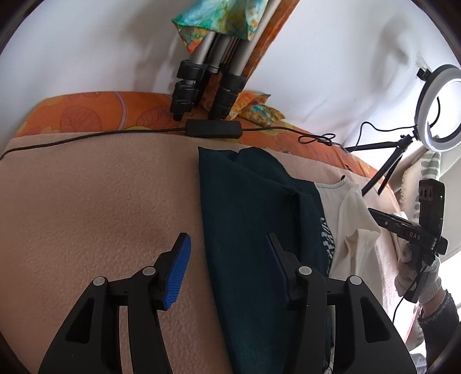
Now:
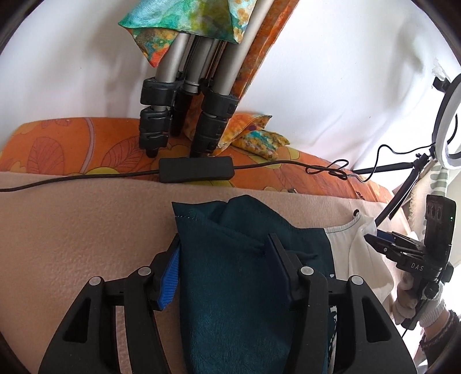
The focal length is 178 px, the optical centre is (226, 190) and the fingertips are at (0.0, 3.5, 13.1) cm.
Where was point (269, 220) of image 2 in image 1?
[270, 164]
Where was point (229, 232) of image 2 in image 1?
[241, 167]
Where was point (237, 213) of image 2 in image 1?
[246, 159]
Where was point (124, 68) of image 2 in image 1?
[154, 52]
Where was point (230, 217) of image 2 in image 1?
[241, 162]
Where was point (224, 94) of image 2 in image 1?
[237, 75]
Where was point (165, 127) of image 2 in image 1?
[193, 97]
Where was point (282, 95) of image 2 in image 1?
[278, 79]
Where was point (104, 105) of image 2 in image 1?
[132, 81]
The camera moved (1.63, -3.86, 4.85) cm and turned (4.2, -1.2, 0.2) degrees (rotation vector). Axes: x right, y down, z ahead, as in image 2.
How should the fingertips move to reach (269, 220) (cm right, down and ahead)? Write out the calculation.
In image 1: (270, 164)
Lens distortion: small
Without the rotation = (270, 164) rotated by (-4.2, 1.2, -0.2) degrees = (274, 177)
Shift in y = 177 - 220 = -43 px
Pixels from centre = 177 - 190 = -13 px
Depth = (focal length * move down - pixels from centre * move ahead) / shift = (178 * (-3.86) - (-13) * 4.85) / (-43) = (-687.08 - (-63.05)) / (-43) = -624.03 / (-43) = 14.5 cm
Right of the camera = (x - centre x) * depth / focal length = (269 - 226) * 14.5 / 178 = 3.5 cm
Down from the camera = (y - centre y) * depth / focal length = (220 - 190) * 14.5 / 178 = 2.4 cm
Offset = (right, down, depth) - fingertips = (3.5, 2.4, 14.5) - (0.0, 3.5, 13.1) = (3.5, -1.1, 1.4) cm
Between the fingers? no
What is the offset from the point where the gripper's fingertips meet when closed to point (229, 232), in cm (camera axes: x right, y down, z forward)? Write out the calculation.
In image 1: (241, 167)
Lens distortion: small
Without the rotation = (241, 167) rotated by (-4.2, 1.2, -0.2) degrees = (245, 180)
Shift in y = 180 - 232 = -52 px
Pixels from centre = 180 - 190 = -10 px
Depth = (focal length * move down - pixels from centre * move ahead) / shift = (178 * (-3.86) - (-10) * 4.85) / (-52) = (-687.08 - (-48.5)) / (-52) = -638.58 / (-52) = 12.3 cm
Right of the camera = (x - centre x) * depth / focal length = (229 - 226) * 12.3 / 178 = 0.2 cm
Down from the camera = (y - centre y) * depth / focal length = (232 - 190) * 12.3 / 178 = 2.9 cm
Offset = (right, down, depth) - fingertips = (0.2, 2.9, 12.3) - (0.0, 3.5, 13.1) = (0.2, -0.6, -0.8) cm
Between the fingers? yes
